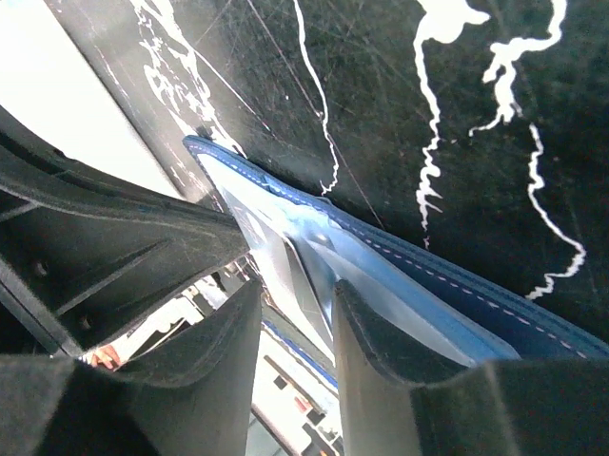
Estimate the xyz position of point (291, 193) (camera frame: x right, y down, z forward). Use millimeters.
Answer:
(-4, -10, 123)

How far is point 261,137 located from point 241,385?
69 millimetres

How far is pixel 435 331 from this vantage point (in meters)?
0.102

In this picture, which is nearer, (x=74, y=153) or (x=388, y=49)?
(x=388, y=49)

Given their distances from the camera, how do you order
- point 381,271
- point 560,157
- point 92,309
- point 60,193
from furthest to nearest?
point 92,309
point 60,193
point 381,271
point 560,157

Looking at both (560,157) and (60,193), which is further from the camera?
(60,193)

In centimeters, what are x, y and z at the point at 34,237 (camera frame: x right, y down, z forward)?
(-9.5, 0.3, 14.3)

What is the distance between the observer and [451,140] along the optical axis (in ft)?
0.220

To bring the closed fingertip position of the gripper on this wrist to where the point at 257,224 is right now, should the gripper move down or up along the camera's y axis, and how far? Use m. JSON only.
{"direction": "up", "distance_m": 0.022}

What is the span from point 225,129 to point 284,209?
35 millimetres

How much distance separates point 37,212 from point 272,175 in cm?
8.2

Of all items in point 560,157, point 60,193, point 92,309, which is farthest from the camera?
point 92,309

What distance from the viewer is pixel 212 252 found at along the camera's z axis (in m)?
0.178

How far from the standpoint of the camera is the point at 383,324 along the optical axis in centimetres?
9.8

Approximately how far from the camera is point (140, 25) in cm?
13.2

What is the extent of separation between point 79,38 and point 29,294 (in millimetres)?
135

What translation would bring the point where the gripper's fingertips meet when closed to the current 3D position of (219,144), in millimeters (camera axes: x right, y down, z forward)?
(-28, -52, 5)

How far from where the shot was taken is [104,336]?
0.533 ft

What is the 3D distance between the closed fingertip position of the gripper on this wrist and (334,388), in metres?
0.260

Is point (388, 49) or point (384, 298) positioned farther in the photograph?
point (384, 298)

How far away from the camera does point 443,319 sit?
3.89 inches

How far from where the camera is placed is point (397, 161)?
81 mm

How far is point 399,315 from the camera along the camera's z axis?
0.114 m

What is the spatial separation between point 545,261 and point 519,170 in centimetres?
1.9

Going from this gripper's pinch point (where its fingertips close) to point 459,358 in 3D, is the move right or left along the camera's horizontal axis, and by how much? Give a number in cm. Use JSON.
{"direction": "right", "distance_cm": 4.0}

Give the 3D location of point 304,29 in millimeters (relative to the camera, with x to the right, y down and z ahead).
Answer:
(0, -36, 75)

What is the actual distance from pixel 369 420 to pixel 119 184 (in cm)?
13.4
